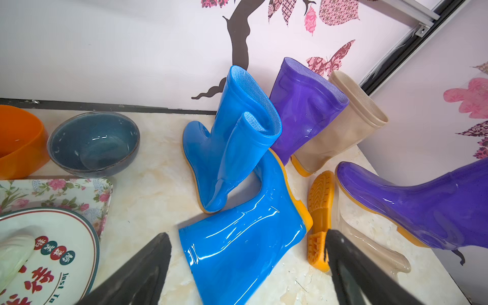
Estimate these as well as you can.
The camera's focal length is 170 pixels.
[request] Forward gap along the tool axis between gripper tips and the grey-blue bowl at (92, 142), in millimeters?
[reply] 267 mm
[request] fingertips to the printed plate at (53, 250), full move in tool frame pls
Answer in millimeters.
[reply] 303 mm to the left, then 171 mm down, then 107 mm forward
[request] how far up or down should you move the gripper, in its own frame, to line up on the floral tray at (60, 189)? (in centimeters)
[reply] 12.4 cm down
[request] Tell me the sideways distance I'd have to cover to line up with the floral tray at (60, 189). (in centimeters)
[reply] 34.6 cm to the left
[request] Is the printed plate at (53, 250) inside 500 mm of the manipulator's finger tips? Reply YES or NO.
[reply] YES
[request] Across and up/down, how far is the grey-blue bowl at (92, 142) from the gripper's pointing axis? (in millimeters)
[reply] 329 mm to the left, then 71 mm down
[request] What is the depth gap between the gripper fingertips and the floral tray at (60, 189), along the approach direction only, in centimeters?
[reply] 18.7 cm
